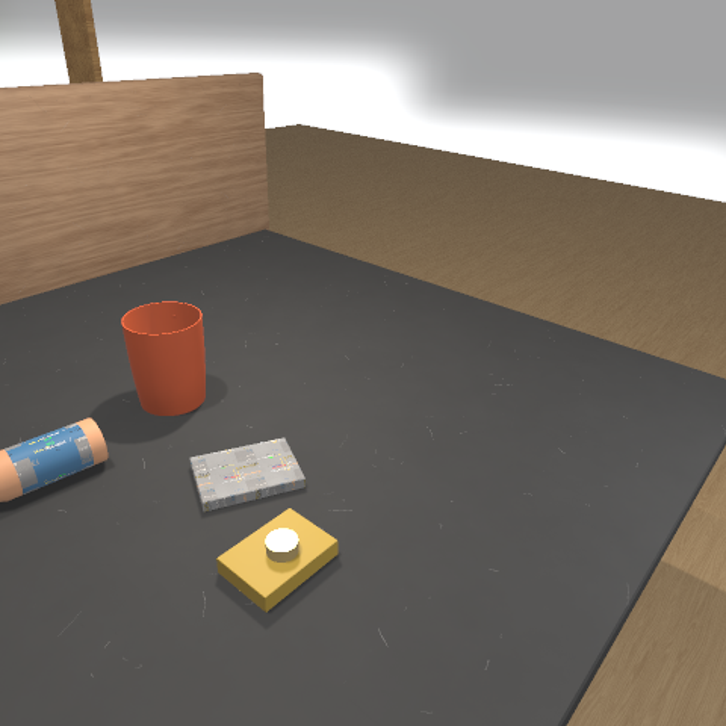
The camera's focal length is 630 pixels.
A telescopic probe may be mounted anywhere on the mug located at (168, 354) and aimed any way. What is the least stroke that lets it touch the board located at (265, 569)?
0.23 m

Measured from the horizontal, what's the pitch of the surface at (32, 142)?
90 deg

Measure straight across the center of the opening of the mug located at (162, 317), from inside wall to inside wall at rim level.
0.09 m

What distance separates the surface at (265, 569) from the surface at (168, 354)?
0.29 m

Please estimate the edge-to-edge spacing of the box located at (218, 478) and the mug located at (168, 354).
0.10 m

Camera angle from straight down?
61 deg

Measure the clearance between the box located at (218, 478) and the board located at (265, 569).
0.04 m

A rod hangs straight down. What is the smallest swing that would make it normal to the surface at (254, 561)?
0 deg

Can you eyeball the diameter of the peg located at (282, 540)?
0.03 m

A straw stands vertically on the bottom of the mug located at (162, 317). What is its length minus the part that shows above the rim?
0.11 m

